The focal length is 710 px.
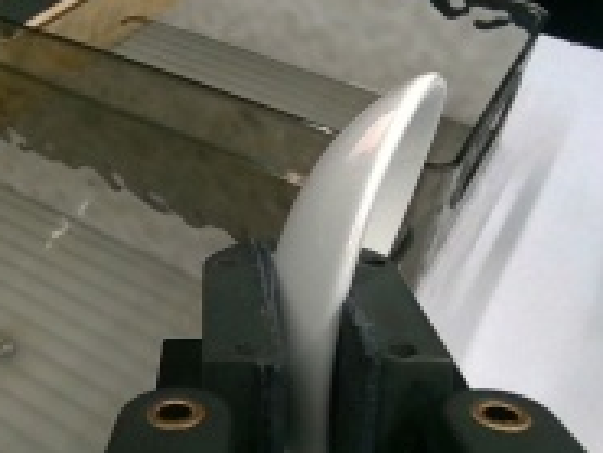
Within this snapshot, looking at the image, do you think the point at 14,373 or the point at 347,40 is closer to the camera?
the point at 14,373

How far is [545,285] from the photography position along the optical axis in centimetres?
33.1

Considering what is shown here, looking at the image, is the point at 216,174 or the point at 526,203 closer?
the point at 216,174

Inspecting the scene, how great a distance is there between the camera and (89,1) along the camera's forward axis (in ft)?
1.410

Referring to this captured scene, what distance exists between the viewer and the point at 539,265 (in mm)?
340

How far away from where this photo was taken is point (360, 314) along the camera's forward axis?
0.289ft

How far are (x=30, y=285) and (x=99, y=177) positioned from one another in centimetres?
5.5

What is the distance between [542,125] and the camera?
421 millimetres

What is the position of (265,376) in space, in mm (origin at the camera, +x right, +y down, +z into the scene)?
(-4, 16, 76)

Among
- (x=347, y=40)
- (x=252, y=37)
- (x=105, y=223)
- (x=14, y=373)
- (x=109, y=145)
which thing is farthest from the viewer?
(x=252, y=37)

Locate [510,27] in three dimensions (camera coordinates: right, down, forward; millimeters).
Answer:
(103, -100, 372)

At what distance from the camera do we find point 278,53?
0.447 meters

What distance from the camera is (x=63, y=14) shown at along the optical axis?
415 mm

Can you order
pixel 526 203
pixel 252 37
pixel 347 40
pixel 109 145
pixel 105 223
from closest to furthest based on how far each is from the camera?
pixel 109 145, pixel 105 223, pixel 526 203, pixel 347 40, pixel 252 37

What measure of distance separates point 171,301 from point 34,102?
103mm

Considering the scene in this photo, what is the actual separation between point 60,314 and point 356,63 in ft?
0.761

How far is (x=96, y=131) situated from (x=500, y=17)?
8.38 inches

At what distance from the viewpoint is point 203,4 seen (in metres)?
0.451

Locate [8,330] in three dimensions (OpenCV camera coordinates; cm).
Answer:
(-12.0, 4.3, 27.8)

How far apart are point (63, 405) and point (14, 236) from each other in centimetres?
9.7

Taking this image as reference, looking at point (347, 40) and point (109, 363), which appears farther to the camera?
point (347, 40)

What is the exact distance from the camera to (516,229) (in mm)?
357

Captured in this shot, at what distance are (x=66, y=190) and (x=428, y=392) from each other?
274 mm
